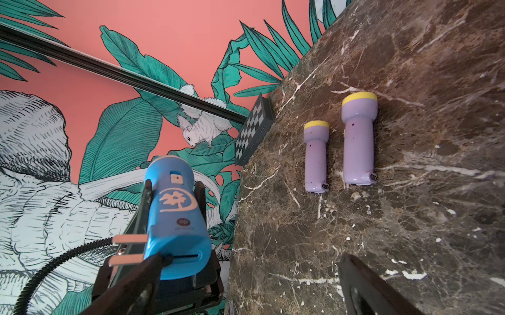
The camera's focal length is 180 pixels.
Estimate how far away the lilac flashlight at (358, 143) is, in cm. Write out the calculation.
Actual span ≈ 12.2 cm
Endpoints: (358, 185), (360, 92)
Span in the image = √((360 − 358)² + (185 − 92)²) = 93 px
Depth = focal length × actual span ÷ span in the image = 180 × 12.2 ÷ 93 = 23.6 cm
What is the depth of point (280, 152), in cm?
48.5
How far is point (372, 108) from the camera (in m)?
0.244
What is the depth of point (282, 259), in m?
0.384
